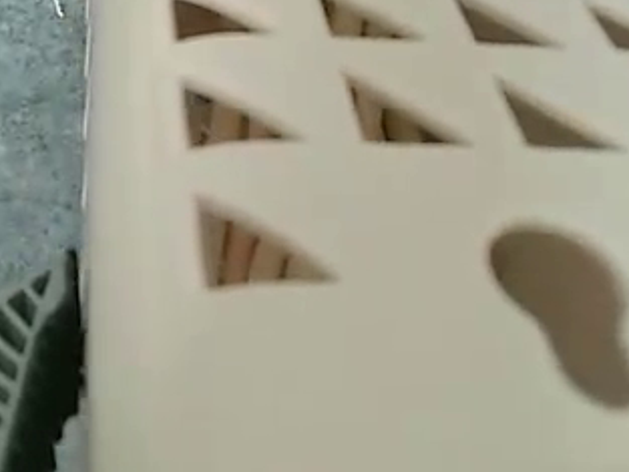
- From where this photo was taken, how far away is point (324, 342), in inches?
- 3.2 inches.
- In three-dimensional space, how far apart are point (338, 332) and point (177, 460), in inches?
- 0.7 inches.
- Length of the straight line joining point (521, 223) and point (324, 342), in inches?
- 1.1 inches.
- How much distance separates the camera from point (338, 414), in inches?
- 3.1 inches.
